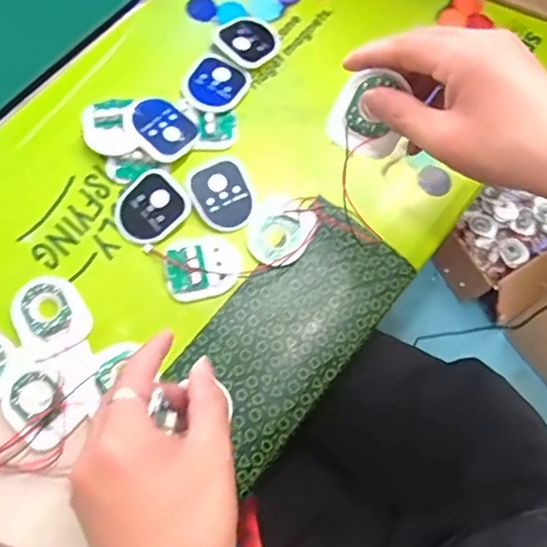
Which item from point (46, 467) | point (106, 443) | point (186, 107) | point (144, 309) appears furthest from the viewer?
point (186, 107)

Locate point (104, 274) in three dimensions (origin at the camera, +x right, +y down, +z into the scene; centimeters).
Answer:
(-13.2, 0.1, 43.4)

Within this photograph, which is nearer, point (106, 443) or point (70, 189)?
point (106, 443)

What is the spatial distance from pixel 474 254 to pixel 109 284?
0.975 metres

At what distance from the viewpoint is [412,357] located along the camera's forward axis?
1.898 feet

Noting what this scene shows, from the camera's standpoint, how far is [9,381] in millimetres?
399

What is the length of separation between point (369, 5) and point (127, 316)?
0.374 meters

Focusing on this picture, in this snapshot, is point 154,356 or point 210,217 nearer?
point 154,356

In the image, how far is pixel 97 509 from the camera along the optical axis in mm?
266

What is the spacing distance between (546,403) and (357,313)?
3.213 feet

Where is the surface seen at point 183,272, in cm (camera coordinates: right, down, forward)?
(-6.9, -0.1, 43.2)

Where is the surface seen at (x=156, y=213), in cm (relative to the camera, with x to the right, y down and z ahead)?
(-9.3, -4.8, 44.3)

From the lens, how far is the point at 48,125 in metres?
0.463

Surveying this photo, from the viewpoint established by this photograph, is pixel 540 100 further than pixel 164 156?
No

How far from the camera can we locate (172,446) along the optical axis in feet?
0.916

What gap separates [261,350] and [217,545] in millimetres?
179

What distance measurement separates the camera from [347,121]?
1.220ft

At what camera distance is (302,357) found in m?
0.428

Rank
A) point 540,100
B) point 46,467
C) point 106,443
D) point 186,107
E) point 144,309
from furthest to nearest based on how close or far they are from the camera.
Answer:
point 186,107 > point 144,309 > point 46,467 > point 540,100 > point 106,443

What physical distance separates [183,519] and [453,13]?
512mm

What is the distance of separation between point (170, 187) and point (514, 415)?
15.27 inches

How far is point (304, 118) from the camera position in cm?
48.1

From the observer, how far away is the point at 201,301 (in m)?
0.432
